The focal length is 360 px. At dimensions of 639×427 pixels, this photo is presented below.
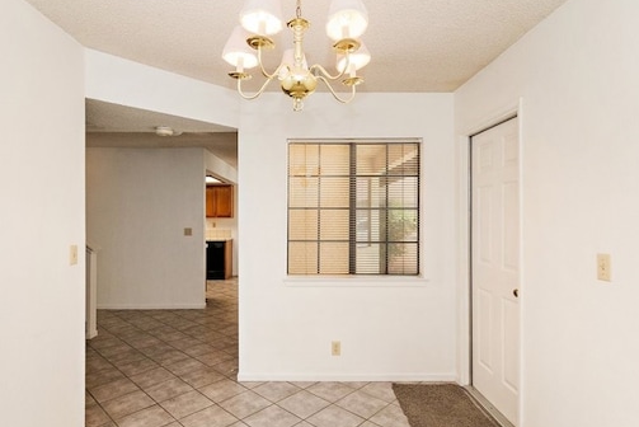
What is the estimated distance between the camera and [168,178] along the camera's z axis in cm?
539

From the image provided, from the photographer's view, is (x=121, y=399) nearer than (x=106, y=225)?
Yes

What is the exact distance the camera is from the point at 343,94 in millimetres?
3191

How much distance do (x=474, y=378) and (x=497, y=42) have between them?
2492 millimetres

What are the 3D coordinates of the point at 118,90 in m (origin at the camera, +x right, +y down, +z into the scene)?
(-1.37, -0.83, 2.40)

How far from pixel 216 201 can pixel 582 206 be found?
295 inches

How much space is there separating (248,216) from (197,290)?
9.30 ft

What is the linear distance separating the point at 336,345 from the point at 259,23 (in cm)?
264

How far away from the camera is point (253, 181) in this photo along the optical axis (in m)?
3.09

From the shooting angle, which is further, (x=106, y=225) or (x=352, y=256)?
(x=106, y=225)

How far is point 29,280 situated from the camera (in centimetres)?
178

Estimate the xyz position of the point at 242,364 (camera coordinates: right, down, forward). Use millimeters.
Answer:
(-670, 1290, 3066)

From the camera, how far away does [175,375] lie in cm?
312

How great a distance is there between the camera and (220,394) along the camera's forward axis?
281cm

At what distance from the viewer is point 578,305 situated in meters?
1.78

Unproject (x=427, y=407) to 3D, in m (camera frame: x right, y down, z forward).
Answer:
(0.78, 1.42, 2.67)

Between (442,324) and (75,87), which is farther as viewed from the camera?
(442,324)

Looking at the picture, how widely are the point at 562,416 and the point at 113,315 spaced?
5184 millimetres

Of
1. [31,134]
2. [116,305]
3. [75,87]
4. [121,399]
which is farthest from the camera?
[116,305]

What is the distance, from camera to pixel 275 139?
10.2ft

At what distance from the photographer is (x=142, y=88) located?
251 cm

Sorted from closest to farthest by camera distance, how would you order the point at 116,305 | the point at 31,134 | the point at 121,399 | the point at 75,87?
the point at 31,134 → the point at 75,87 → the point at 121,399 → the point at 116,305

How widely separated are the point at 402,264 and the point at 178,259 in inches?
140
